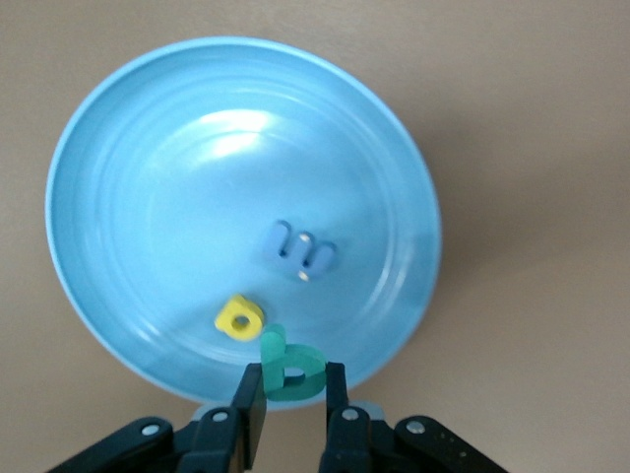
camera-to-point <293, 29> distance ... 7.2 inches
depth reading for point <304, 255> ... 8.2 inches
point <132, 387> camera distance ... 9.9 inches
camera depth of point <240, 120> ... 7.5 inches
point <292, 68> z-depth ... 6.7 inches
